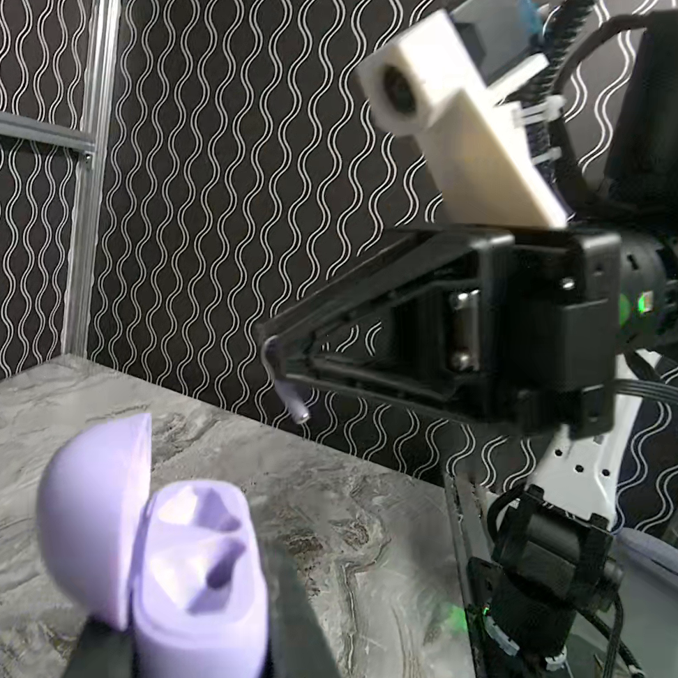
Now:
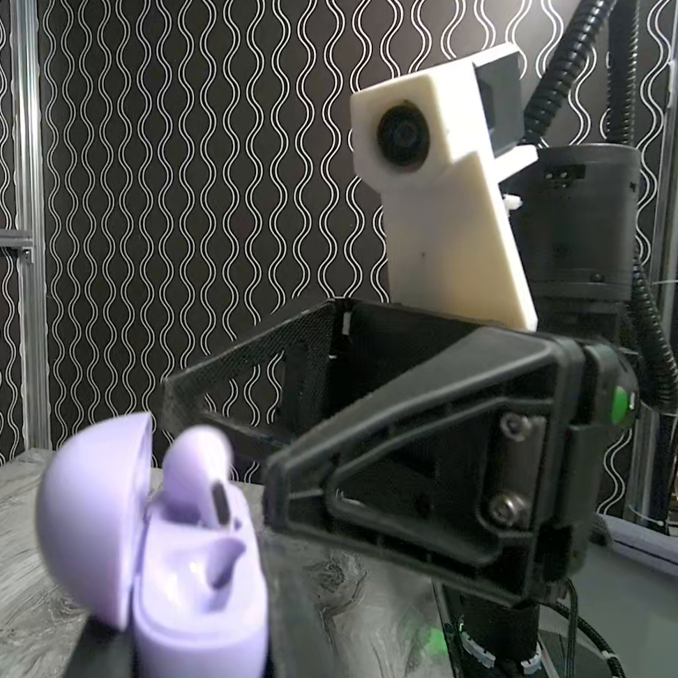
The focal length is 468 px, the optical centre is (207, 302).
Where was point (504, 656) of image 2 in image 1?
[528, 647]
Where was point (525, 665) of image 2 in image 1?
[549, 661]
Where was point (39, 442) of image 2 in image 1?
[75, 349]
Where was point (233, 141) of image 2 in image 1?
[326, 71]
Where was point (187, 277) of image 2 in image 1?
[249, 211]
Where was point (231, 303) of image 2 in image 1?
[292, 247]
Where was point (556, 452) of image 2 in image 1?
moved
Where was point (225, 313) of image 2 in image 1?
[283, 257]
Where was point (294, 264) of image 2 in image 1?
[368, 216]
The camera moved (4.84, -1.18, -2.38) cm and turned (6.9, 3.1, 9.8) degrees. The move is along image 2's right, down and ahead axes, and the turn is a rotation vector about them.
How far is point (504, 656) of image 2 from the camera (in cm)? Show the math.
Same point in image 1: (528, 647)
Lens distortion: small, but non-square pixels can throw off triangulation
Depth ≈ 43.4 cm
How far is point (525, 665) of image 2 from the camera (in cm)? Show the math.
Same point in image 1: (549, 661)
Lens distortion: small, but non-square pixels can throw off triangulation
Depth ≈ 43.2 cm
